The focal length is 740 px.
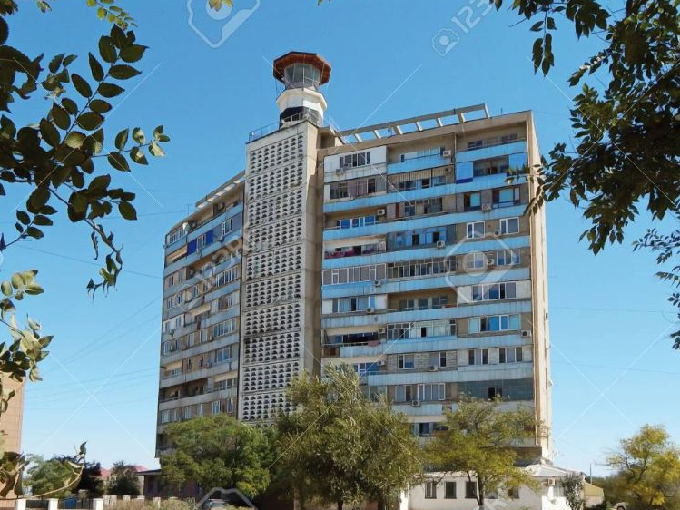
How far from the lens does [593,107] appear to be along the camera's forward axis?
562 centimetres

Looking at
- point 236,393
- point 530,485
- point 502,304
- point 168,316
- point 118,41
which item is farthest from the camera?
point 168,316

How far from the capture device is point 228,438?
154 feet

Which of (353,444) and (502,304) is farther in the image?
(502,304)

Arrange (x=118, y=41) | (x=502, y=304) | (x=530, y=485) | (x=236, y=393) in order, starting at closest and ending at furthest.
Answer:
(x=118, y=41) → (x=530, y=485) → (x=502, y=304) → (x=236, y=393)

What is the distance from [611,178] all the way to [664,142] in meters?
0.41

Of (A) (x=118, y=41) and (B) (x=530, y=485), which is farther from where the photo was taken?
(B) (x=530, y=485)

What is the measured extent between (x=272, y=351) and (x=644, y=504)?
31834 millimetres

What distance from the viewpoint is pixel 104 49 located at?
195cm

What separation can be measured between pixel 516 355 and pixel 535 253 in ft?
23.3

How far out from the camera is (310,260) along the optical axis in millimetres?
58092

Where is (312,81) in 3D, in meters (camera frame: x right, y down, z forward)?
(-2.47, -15.76, 67.61)

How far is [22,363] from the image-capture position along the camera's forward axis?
271 cm

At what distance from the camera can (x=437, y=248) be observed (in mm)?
52886

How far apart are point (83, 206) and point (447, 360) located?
50171mm

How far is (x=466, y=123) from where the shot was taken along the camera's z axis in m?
54.3

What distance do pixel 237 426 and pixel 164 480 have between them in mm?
5658

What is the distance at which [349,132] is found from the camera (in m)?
59.7

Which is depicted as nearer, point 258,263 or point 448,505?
point 448,505

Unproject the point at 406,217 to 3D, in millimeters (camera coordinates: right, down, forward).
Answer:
(4914, -2781, 54873)

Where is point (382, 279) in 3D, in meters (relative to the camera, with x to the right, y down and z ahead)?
(3.15, 1.79, 54.57)

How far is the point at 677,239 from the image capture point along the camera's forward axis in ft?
24.7

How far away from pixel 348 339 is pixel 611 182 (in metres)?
50.7
